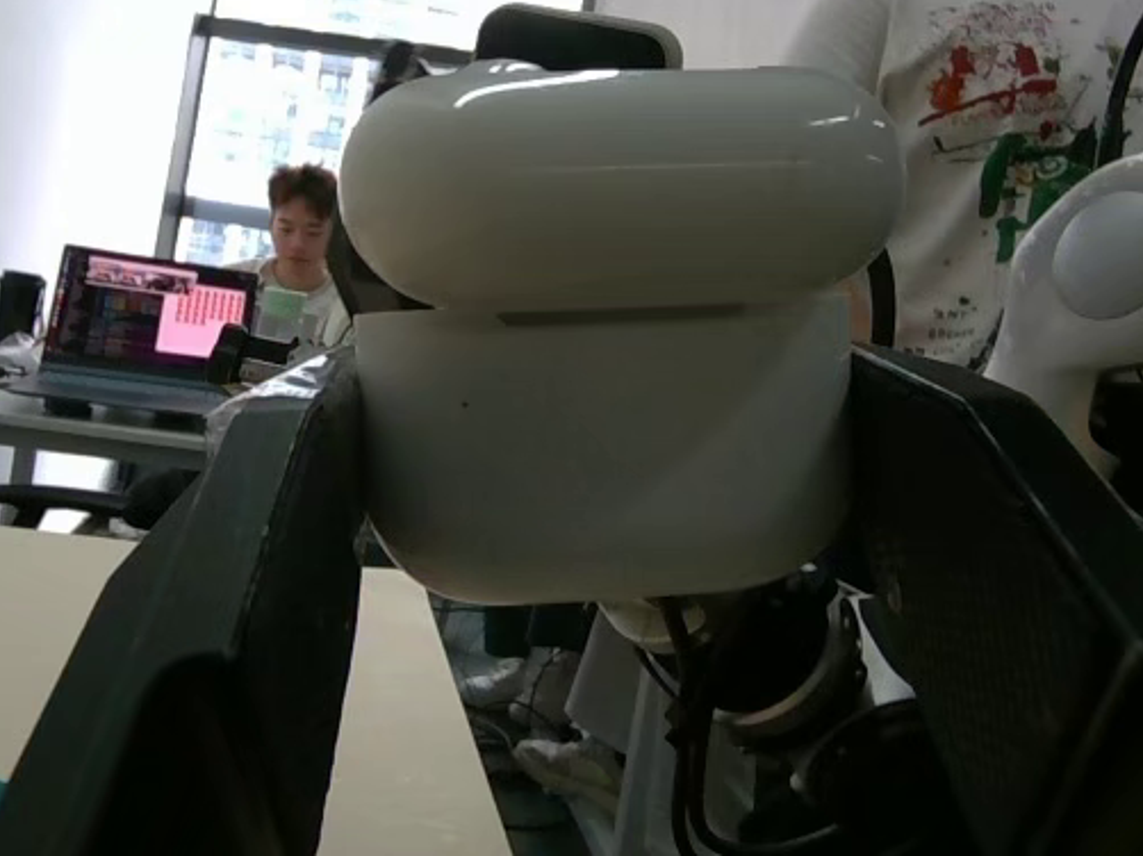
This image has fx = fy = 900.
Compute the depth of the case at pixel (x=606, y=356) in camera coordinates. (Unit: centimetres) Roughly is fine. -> Approx. 9 centimetres
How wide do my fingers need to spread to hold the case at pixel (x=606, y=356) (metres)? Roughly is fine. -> Approx. 0.05 metres
